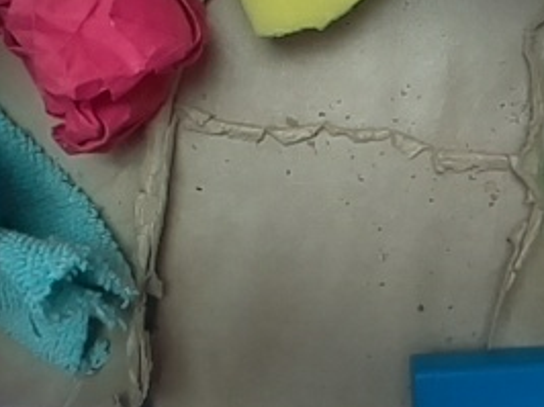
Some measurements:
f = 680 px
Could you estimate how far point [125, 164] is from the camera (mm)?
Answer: I'd say 206mm.
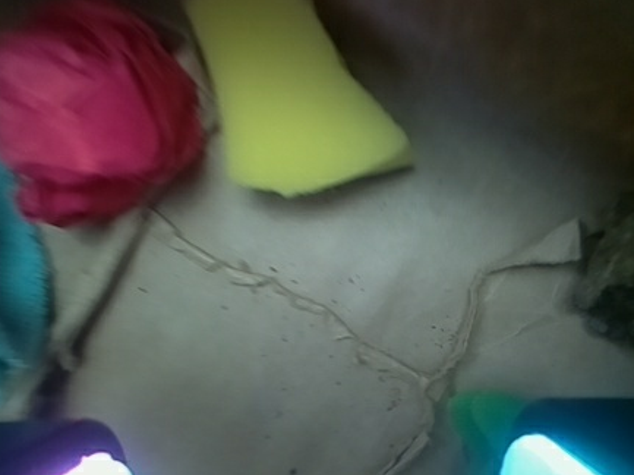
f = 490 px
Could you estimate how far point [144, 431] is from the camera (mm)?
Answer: I'd say 148mm.
